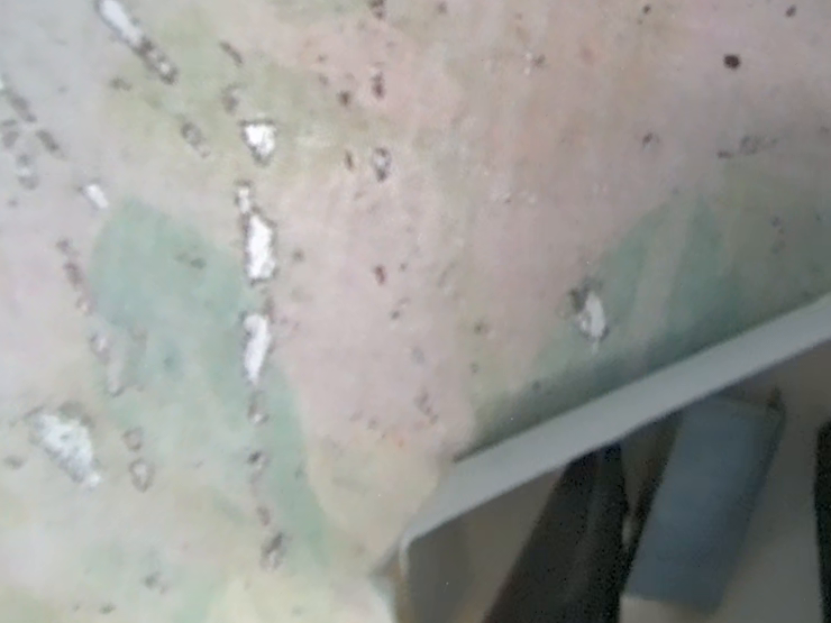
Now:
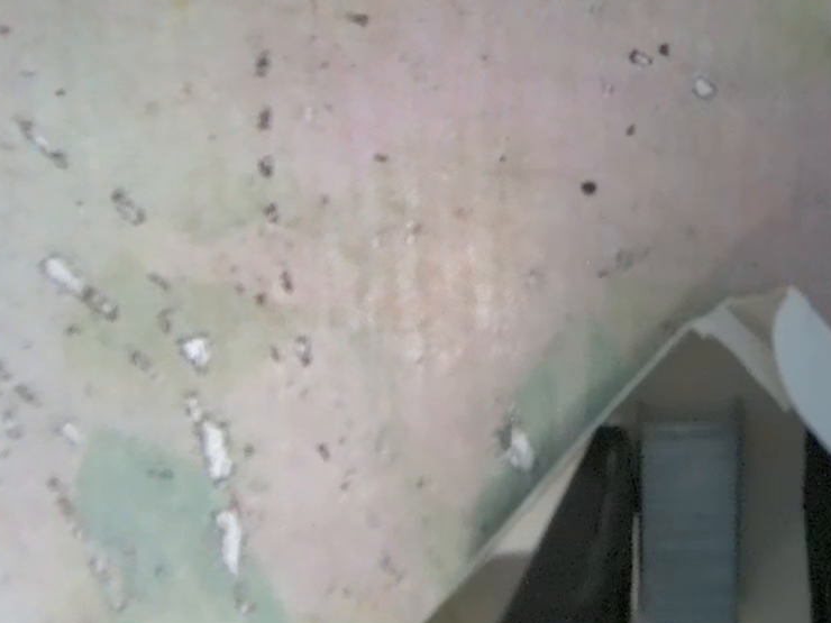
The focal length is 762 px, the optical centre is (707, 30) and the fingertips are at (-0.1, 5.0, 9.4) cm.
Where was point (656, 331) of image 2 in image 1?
[763, 229]
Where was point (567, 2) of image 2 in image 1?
out of view
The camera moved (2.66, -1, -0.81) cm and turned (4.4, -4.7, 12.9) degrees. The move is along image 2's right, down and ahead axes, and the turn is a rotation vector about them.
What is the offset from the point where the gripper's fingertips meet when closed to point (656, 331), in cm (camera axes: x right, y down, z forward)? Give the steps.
In image 1: (763, 229)
Lens distortion: small
Without the rotation = (763, 229) rotated by (-4.4, 4.7, -12.9) degrees = (879, 270)
Parallax in x = 879 − 656 = 223 px
Pixels from centre = 879 − 707 = 172 px
Depth = (focal length × move right − pixels from centre × move ahead) ÷ parallax = (762 × 2.66 − 172 × (-0.81)) ÷ 223 = (2026.92 − (-139.32)) ÷ 223 = 2166.24 ÷ 223 = 9.7 cm
Right of the camera ≈ -0.7 cm
Down from the camera ≈ 3.6 cm
Offset = (right, down, depth) − fingertips = (-0.7, 3.6, 9.7) − (-0.1, 5.0, 9.4) = (-0.6, -1.4, 0.3) cm
If I closed now, would that point be between the fingertips? maybe
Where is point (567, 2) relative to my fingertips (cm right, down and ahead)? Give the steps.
In image 1: out of view, so can't triangulate
Depth ≈ 9.4 cm
Right of the camera = (x − centre x) × depth ÷ focal length = (567 − 707) × 9.4 ÷ 762 = -1.7 cm
Down from the camera = (y − centre y) × depth ÷ focal length = (2 − 30) × 9.4 ÷ 762 = -0.3 cm
Offset = (right, down, depth) − fingertips = (-1.7, -0.3, 9.4) − (-0.1, 5.0, 9.4) = (-1.6, -5.3, 0.0) cm
If I closed now, would that point be between the fingertips? no
